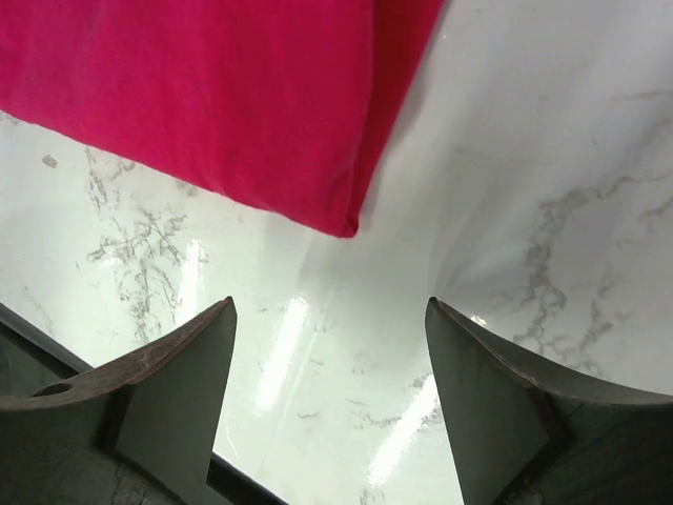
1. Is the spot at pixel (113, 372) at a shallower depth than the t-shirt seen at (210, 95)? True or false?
True.
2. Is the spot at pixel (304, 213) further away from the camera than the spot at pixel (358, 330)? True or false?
False.
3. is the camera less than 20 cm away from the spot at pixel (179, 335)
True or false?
True.
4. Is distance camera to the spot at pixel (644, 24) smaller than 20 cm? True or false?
True.
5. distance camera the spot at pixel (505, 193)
It's about 13.1 cm away.
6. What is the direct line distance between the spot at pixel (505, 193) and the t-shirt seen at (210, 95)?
Best guess: 10.0 cm.
